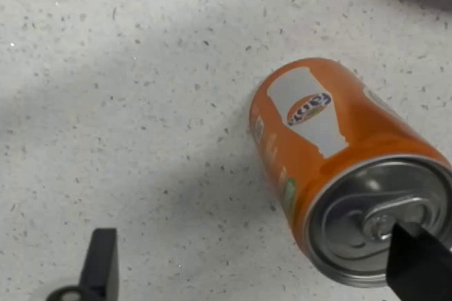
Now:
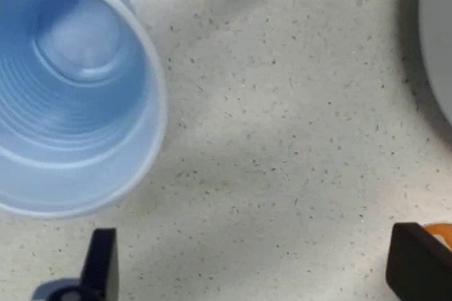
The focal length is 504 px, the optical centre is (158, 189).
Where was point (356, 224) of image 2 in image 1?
[201, 56]
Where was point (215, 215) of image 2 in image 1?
[4, 31]
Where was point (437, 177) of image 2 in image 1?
out of view
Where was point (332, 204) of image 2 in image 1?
[166, 23]
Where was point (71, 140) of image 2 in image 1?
out of view
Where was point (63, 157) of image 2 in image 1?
out of view
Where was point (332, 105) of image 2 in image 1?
out of view
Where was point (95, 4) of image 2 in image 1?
out of view
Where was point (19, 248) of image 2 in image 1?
out of view
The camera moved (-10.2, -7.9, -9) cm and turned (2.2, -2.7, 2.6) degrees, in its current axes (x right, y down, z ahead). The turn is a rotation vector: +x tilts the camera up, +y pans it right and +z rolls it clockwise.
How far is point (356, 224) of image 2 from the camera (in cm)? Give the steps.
Match in image 1: (201, 56)
Lens distortion: small
Without the rotation = (201, 56) rotated by (-2.2, 2.7, -2.6) degrees = (219, 74)
Disparity in y = 74 - 224 = -150 px
Pixels from centre = 74 - 189 = -115 px
Depth = (focal length * move down - pixels from centre * move ahead) / disparity = (504 * (-7.9) - (-115) * (-9)) / (-150) = (-3981.6 - 1035) / (-150) = -5016.6 / (-150) = 33.4 cm
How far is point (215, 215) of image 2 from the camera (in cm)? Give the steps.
Match in image 1: (4, 31)
Lens distortion: small
Without the rotation = (4, 31) rotated by (-2.2, 2.7, -2.6) degrees = (25, 60)
Disparity in x = 25 - 215 = -190 px
Pixels from centre = 25 - 158 = -133 px
Depth = (focal length * move right - pixels from centre * move ahead) / disparity = (504 * (-10.2) - (-133) * (-9)) / (-190) = (-5140.8 - 1197) / (-190) = -6337.8 / (-190) = 33.4 cm
